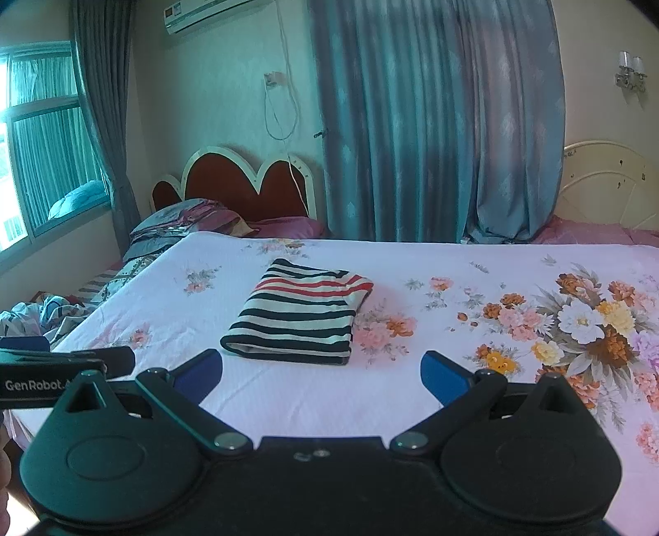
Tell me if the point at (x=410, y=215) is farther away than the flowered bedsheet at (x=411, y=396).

Yes

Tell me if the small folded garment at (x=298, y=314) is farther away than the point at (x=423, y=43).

No

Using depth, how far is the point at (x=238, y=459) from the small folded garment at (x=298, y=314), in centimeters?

Approximately 49.8 cm

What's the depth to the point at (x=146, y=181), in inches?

Approximately 86.6 in

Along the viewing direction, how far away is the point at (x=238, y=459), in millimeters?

Approximately 52 mm

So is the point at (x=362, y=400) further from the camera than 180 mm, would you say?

Yes

